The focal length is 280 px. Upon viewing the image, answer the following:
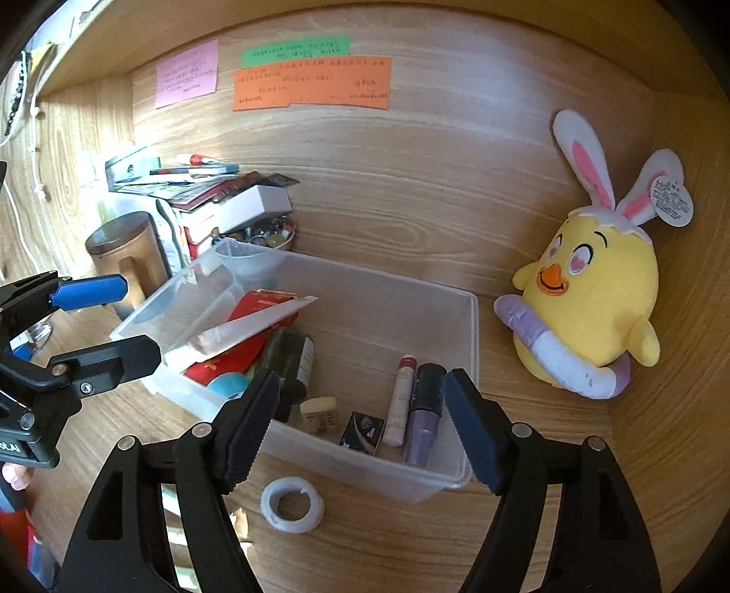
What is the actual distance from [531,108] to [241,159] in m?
0.364

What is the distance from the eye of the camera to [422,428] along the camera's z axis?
0.186m

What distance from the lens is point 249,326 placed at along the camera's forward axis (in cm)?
22.6

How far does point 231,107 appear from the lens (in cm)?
28.3

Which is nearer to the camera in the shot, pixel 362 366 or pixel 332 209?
pixel 362 366

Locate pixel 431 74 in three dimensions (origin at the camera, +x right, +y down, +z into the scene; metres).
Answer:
(0.074, -0.235, 0.214)

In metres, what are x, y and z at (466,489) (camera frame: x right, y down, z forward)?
(0.079, 0.138, 0.164)

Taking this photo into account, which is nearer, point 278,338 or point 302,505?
point 302,505

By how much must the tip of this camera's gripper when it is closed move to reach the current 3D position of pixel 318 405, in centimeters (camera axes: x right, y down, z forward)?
(-2.8, 3.0, 4.5)

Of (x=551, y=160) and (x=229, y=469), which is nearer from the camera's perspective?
(x=229, y=469)

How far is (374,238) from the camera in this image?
1.148ft

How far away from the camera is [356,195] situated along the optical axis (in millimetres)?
324

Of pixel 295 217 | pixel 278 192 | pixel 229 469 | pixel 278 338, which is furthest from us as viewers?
pixel 295 217

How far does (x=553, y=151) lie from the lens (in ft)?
0.715

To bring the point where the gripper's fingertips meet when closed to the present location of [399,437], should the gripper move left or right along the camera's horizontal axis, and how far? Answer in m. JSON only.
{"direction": "right", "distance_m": 0.028}

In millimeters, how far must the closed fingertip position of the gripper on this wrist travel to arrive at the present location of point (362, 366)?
127

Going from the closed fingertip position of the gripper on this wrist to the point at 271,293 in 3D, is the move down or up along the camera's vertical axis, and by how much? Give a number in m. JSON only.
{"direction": "up", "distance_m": 0.045}

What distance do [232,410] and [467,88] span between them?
32.4cm

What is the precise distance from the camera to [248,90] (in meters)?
0.264

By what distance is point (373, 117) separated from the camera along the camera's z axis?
26.1cm

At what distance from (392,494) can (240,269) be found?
10.53 inches

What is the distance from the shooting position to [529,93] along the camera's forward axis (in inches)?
7.48

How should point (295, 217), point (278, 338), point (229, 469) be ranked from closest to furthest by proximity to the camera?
1. point (229, 469)
2. point (278, 338)
3. point (295, 217)

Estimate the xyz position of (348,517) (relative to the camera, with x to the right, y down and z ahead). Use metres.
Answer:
(-0.008, 0.144, 0.150)

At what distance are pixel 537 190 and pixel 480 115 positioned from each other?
10.4cm

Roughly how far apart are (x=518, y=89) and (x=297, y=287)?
1.031ft

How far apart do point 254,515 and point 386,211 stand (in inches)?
12.99
